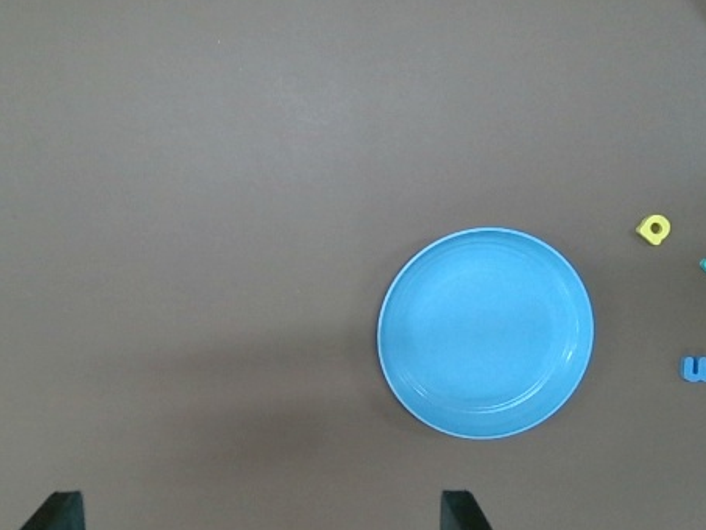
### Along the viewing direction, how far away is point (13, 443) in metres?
0.560 m

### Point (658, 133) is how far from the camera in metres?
0.578 m

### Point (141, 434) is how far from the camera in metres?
0.569 m

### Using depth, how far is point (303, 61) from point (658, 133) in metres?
0.332 m

